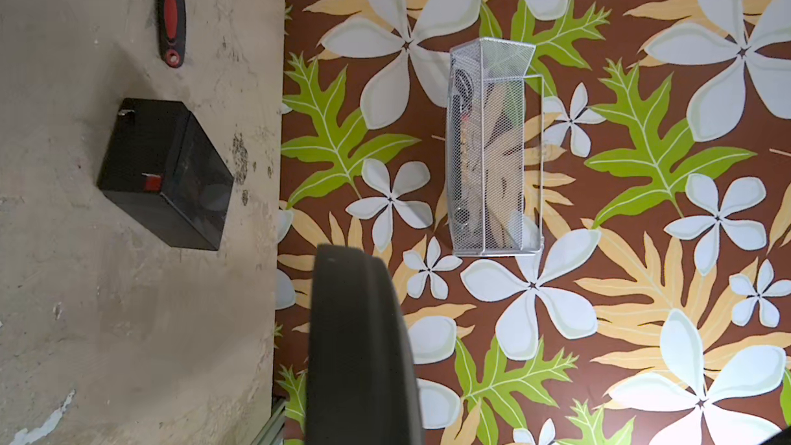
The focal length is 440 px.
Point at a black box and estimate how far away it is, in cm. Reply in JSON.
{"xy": [165, 176], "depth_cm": 29.4}
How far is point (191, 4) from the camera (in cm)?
39.3
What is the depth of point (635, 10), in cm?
67.2
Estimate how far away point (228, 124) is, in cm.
48.5
